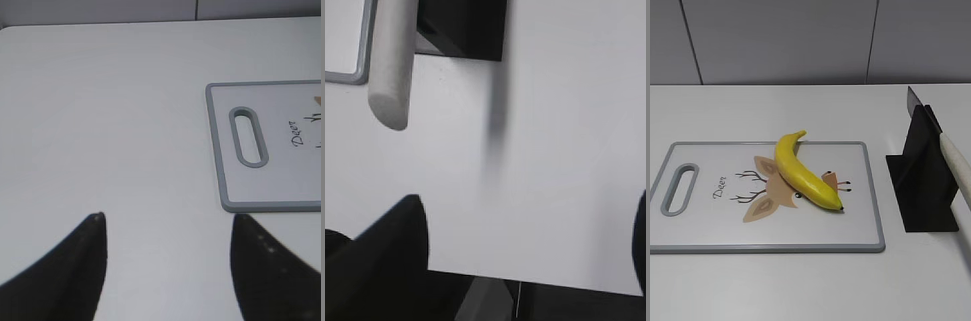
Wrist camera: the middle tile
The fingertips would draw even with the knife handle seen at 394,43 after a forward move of 13 cm.
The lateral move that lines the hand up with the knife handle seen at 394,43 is 7 cm left.
